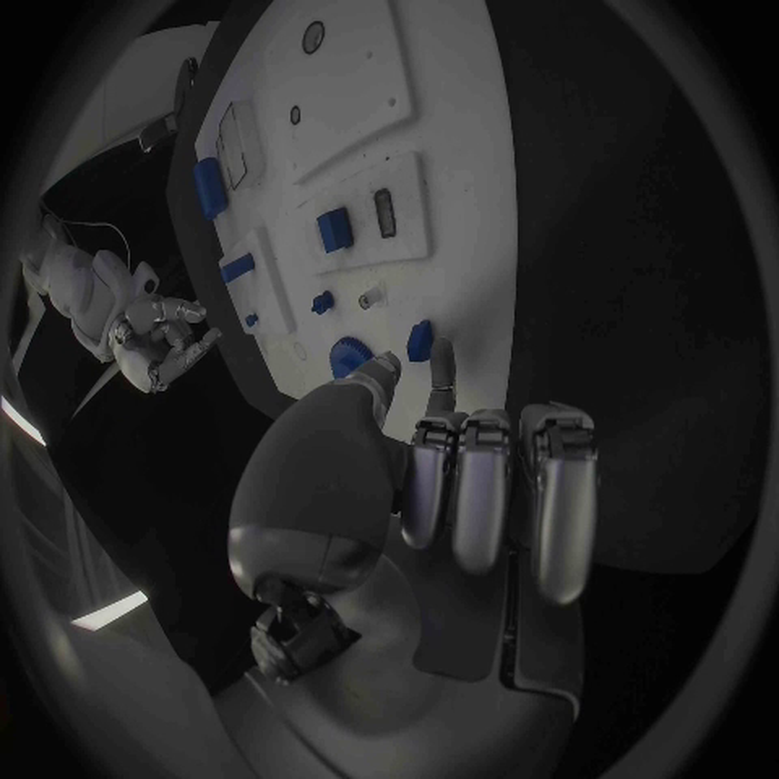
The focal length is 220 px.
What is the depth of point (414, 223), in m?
0.114
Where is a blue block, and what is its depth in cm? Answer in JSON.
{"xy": [333, 226], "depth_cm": 12.5}
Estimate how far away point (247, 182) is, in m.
0.149
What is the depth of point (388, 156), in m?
0.106
